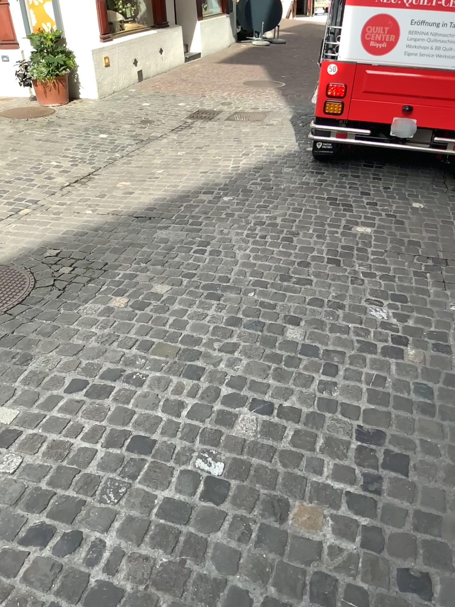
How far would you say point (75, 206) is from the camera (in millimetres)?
4102

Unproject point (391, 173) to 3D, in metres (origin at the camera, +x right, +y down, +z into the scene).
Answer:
(1.55, -1.17, 4.74)

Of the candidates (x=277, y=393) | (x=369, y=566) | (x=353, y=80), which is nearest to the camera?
(x=369, y=566)

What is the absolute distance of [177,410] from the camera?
2035 mm

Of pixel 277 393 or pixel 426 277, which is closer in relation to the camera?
pixel 277 393

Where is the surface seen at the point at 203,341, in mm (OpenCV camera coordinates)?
(-110, 215, 2434)

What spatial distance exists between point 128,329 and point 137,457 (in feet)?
2.73

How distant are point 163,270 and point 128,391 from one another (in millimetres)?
1096

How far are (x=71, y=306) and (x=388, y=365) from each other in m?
1.67

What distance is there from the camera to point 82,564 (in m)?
1.49

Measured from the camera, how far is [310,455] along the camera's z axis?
1.85 m

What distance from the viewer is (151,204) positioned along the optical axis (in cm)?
407

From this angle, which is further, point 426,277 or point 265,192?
point 265,192

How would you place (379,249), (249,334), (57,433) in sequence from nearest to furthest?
(57,433)
(249,334)
(379,249)

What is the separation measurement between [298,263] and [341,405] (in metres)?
1.26

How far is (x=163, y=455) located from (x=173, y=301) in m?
1.08

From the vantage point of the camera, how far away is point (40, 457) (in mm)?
1823

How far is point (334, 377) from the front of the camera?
2.23m

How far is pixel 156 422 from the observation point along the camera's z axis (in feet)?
6.49

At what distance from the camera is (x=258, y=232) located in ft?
11.6

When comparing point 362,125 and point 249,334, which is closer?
point 249,334

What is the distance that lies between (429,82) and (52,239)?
3.09m

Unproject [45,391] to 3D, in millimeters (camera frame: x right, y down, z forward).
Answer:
(-770, 400, 2137)
